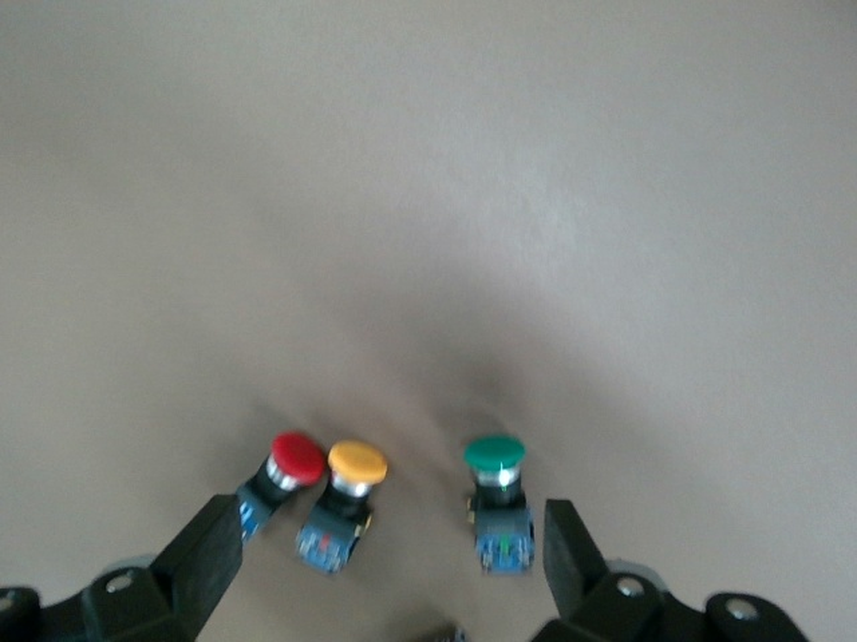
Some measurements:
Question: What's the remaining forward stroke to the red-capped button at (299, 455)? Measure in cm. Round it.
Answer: 16 centimetres.

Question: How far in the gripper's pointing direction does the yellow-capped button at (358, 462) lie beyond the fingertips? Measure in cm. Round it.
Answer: 16 centimetres.

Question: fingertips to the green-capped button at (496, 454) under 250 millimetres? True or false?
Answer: True.

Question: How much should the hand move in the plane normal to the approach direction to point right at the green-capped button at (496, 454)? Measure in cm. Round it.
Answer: 5 centimetres to the right, 4 centimetres down.

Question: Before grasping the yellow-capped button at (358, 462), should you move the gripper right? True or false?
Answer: False.

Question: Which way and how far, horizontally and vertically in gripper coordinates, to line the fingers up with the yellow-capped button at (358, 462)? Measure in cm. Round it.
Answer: 3 centimetres to the left, 5 centimetres down.

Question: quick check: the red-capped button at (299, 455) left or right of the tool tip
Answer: Left.

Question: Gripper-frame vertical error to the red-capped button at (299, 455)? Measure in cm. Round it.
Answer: 4 centimetres down.

